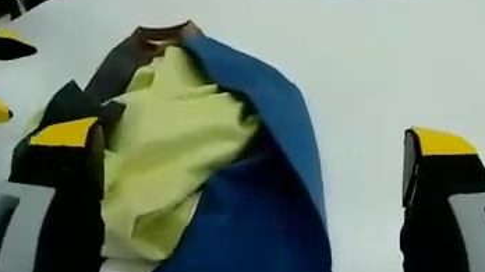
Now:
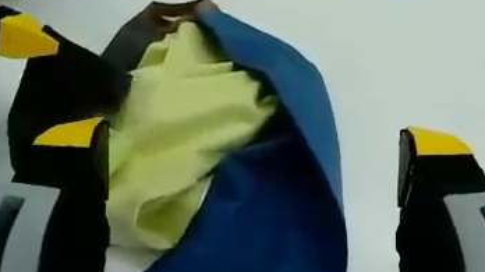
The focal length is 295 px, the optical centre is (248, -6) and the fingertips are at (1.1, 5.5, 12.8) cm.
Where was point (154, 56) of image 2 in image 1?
[141, 80]
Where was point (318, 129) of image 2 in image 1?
[298, 145]
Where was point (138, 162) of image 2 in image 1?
[131, 179]
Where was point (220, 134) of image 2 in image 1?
[207, 152]
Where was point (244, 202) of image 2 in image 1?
[232, 215]
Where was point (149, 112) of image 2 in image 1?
[139, 134]
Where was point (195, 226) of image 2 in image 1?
[187, 238]
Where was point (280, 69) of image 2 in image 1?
[262, 89]
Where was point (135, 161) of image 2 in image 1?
[128, 178]
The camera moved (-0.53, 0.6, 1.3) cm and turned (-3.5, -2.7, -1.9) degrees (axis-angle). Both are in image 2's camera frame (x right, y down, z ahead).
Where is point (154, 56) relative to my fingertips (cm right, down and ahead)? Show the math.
Match in image 1: (141, 80)
Lens distortion: too large to triangulate
Depth by eye: about 27.4 cm
Right of the camera: about -9.2 cm
Down from the camera: about 6.1 cm
From the fingertips = (right, down, depth) - fingertips = (-9.2, 6.1, 27.4) - (1.1, 5.5, 12.8) = (-10.3, 0.6, 14.6) cm
If I closed now, would that point be between the fingertips? no
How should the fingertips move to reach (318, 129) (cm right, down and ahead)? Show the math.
Match in image 1: (298, 145)
Lens distortion: too large to triangulate
Depth by eye: about 17.6 cm
Right of the camera: about 4.6 cm
Down from the camera: about 8.9 cm
From the fingertips = (right, down, depth) - fingertips = (4.6, 8.9, 17.6) - (1.1, 5.5, 12.8) = (3.5, 3.4, 4.8) cm
If I closed now, would that point be between the fingertips? no
